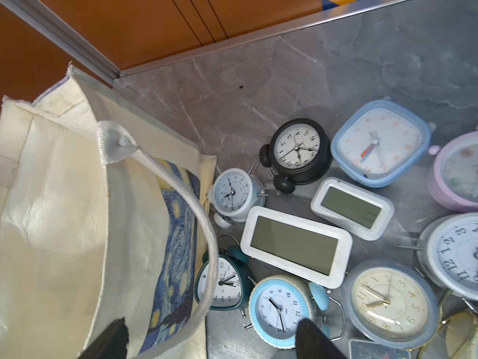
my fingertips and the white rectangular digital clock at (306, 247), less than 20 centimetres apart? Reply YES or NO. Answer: NO.
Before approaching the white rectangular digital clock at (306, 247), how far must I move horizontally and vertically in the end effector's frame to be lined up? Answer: Right by 4.8 inches; down by 3.9 inches.
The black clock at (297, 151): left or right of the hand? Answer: Right.
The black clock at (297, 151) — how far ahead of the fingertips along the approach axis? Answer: Roughly 11.0 inches.
